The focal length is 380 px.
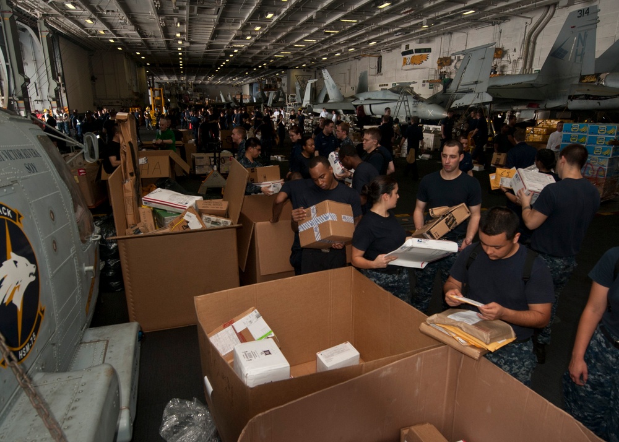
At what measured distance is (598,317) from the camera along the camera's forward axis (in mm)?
1968

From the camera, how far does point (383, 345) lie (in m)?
2.39

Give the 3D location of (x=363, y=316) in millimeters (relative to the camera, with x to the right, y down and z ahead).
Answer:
(369, 647, 2570)

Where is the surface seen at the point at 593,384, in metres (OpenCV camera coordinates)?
(1.54, 0.88, 2.04)

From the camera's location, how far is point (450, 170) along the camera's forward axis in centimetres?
346

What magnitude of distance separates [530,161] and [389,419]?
5.67 m

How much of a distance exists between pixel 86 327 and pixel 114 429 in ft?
3.78

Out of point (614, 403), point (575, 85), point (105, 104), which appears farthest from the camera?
point (105, 104)

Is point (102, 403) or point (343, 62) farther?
point (343, 62)

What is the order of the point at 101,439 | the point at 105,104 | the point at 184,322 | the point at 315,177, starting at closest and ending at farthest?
the point at 101,439 < the point at 315,177 < the point at 184,322 < the point at 105,104

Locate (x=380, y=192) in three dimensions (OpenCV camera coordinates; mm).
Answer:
(527, -207, 2779)

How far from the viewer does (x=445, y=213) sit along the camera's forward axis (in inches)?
122

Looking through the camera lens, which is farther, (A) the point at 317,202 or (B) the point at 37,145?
(A) the point at 317,202

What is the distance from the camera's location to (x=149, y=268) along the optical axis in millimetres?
3531

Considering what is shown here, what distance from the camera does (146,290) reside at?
3568 millimetres

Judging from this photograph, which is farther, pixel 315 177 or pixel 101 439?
pixel 315 177

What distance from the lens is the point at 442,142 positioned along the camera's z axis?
56.7 feet

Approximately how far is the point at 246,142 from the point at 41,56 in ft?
56.9

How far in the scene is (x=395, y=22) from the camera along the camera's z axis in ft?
68.3

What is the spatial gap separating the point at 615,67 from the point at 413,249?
16742 mm

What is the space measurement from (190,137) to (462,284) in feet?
44.3

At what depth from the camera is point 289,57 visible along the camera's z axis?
33438 millimetres

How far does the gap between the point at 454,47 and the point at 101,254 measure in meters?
24.1
